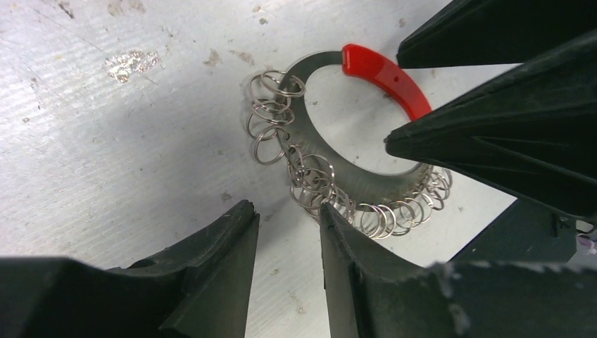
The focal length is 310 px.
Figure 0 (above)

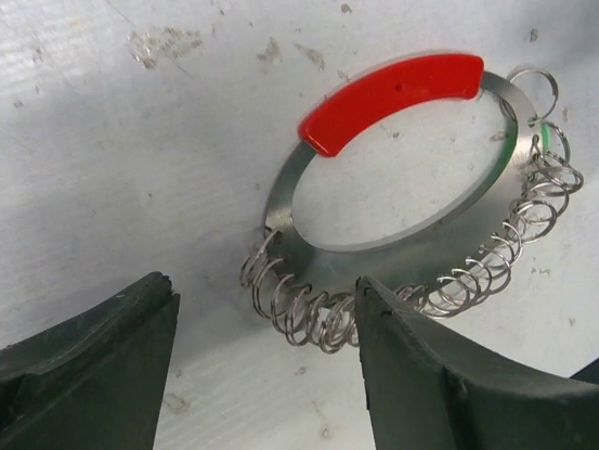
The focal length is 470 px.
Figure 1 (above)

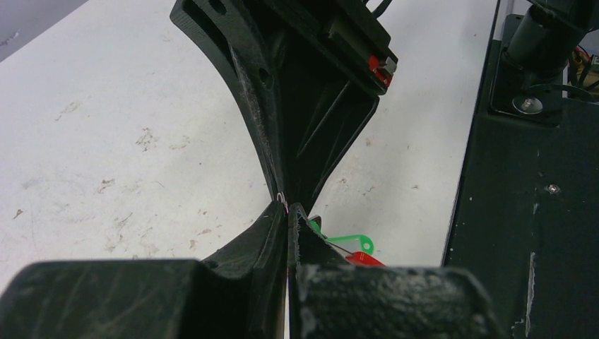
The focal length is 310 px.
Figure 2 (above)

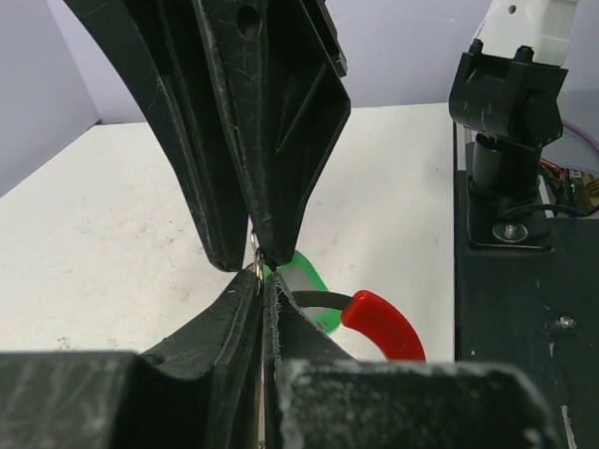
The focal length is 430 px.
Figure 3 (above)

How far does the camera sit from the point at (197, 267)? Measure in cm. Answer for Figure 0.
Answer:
6.9 cm
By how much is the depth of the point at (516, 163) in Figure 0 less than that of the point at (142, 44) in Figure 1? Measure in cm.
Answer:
2.0 cm
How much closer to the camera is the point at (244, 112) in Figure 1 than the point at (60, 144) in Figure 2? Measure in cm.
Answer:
22.3 cm
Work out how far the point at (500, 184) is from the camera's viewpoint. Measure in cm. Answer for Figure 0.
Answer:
12.4 cm
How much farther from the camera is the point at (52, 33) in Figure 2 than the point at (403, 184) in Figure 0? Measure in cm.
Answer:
31.0 cm
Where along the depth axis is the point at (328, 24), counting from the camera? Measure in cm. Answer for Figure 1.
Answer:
16.3 cm
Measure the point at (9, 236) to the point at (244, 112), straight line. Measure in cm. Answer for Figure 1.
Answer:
8.2 cm
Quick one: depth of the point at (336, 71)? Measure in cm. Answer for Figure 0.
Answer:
17.6 cm
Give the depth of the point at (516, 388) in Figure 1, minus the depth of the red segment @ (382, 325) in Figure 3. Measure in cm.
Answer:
-10.5 cm
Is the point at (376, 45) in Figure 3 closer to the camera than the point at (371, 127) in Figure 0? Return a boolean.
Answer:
False
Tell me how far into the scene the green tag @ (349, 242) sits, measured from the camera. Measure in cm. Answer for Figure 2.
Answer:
27.9 cm
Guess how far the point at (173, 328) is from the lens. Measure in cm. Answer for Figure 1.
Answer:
14.1 cm
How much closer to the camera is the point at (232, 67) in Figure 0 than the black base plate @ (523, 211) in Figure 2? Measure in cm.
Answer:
13.0 cm
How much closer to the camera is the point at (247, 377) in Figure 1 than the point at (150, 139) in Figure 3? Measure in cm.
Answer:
58.9 cm
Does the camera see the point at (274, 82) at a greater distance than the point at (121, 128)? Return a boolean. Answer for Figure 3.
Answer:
False
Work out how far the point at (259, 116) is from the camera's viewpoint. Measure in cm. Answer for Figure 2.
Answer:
14.9 cm
